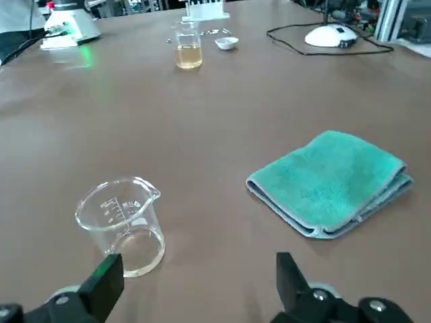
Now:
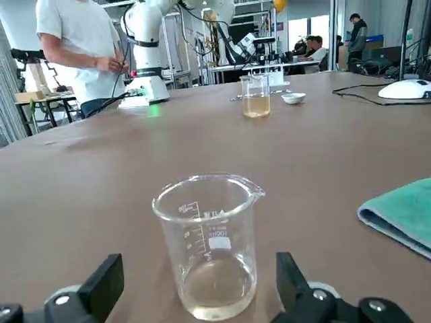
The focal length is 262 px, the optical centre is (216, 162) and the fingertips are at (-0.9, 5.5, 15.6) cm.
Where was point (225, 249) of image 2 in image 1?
[143, 225]
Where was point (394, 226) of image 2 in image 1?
[265, 194]
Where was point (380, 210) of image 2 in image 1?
[259, 181]
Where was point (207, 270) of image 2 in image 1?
[129, 243]
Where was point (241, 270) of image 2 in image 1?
[154, 239]
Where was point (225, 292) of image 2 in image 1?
[142, 258]
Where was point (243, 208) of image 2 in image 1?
[144, 209]
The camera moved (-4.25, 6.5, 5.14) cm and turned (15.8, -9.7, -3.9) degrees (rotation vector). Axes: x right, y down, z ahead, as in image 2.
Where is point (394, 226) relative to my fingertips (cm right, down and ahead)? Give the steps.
Match in image 1: (265, 194)
Lens distortion: small
Without the rotation = (265, 194) rotated by (-15.8, 9.7, 3.9) degrees = (314, 281)
Shift in x = 314 - 394 = -80 px
Pixels from centre = 314 - 216 = 98 px
Depth = (focal length * move right - pixels from centre * move ahead) / shift = (262 * (-4.25) - 98 * 5.14) / (-80) = (-1113.5 - 503.72) / (-80) = -1617.22 / (-80) = 20.2 cm
Right of the camera ≈ 13.9 cm
Down from the camera ≈ 5.0 cm
Offset = (right, down, depth) - fingertips = (13.9, 5.0, 20.2) - (-0.9, 5.5, 15.6) = (14.8, -0.5, 4.6) cm
If I closed now, would that point be between the fingertips? no
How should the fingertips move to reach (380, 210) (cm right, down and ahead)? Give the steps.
Match in image 1: (259, 181)
Lens distortion: small
Without the rotation = (259, 181) rotated by (-15.8, 9.7, 3.9) degrees = (307, 265)
Shift in x = 307 - 380 = -73 px
Pixels from centre = 307 - 216 = 91 px
Depth = (focal length * move right - pixels from centre * move ahead) / shift = (262 * (-4.25) - 91 * 5.14) / (-73) = (-1113.5 - 467.74) / (-73) = -1581.24 / (-73) = 21.7 cm
Right of the camera ≈ 13.8 cm
Down from the camera ≈ 4.0 cm
Offset = (right, down, depth) - fingertips = (13.8, 4.0, 21.7) - (-0.9, 5.5, 15.6) = (14.7, -1.5, 6.1) cm
If I closed now, would that point be between the fingertips? no
